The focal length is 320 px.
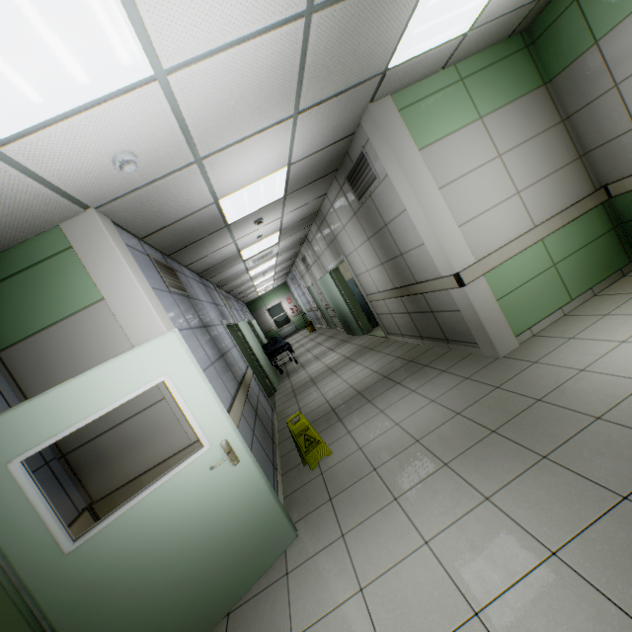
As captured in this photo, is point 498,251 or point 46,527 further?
point 498,251

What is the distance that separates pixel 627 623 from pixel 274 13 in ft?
11.1

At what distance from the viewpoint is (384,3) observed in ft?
7.30

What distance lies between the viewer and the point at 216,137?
2646mm

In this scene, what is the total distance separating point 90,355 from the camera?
8.79 ft

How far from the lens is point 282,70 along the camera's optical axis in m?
2.32

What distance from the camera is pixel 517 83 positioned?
3.86 meters

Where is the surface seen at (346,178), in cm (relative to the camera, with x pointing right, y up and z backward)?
(48, 218, -500)

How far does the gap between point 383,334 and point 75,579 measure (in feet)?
22.1

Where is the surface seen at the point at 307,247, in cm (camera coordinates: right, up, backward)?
(-27, 217, -999)

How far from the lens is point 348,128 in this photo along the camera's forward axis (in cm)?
384

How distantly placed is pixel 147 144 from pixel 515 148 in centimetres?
405

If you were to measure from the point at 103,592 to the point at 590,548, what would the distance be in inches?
111

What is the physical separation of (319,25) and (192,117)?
3.47 feet

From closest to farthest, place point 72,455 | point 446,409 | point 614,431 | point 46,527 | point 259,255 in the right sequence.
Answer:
point 46,527 < point 614,431 < point 72,455 < point 446,409 < point 259,255

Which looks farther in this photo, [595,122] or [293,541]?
[595,122]

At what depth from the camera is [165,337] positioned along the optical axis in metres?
2.51

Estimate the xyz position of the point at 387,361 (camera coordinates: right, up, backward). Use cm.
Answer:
(131, -84, -579)

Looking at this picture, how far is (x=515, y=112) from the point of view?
3850 millimetres

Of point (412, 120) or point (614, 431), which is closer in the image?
point (614, 431)

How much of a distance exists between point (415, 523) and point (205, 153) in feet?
11.1

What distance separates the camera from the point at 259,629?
210cm

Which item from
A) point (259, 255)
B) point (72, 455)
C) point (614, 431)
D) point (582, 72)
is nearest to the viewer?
point (614, 431)
